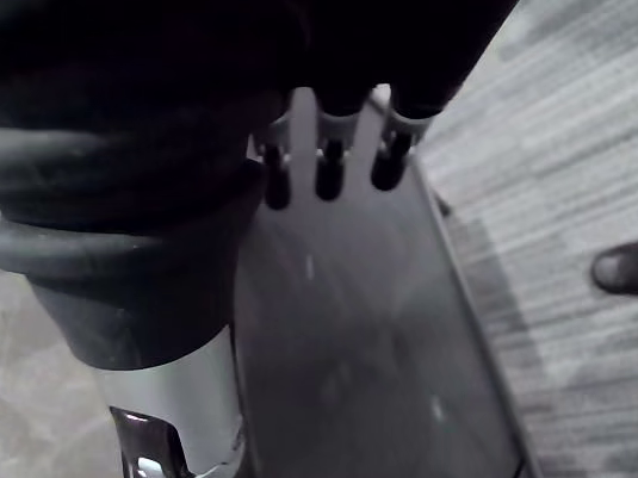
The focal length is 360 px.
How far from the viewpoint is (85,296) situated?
6.2 cm

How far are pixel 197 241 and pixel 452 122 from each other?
2.194 feet

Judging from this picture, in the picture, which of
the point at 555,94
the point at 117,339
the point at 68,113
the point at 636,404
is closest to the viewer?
the point at 68,113

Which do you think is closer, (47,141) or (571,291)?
(47,141)

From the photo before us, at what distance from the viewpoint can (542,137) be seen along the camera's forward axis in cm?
55.2

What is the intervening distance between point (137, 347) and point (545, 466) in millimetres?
631

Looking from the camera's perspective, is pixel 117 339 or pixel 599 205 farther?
pixel 599 205

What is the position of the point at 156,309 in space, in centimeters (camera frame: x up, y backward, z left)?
(-1.3, -6.7, 3.1)

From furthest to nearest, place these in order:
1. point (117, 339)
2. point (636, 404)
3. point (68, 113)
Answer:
point (636, 404)
point (117, 339)
point (68, 113)

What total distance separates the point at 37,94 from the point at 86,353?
56 mm

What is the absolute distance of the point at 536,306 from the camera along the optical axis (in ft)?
1.75

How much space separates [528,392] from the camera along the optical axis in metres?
0.53

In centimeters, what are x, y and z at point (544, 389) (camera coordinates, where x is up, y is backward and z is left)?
(-21.0, -51.9, -31.5)

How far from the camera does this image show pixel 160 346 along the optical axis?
0.237 ft

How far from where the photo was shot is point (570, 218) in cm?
51.8

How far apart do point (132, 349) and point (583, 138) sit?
2.063 ft

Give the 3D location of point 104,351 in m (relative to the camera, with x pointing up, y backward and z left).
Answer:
(-0.023, -0.072, 0.044)

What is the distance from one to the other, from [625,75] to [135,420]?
672mm

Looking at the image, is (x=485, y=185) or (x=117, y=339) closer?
(x=117, y=339)

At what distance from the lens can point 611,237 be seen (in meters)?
0.49

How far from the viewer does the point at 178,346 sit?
75 millimetres

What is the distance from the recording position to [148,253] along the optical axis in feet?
0.20
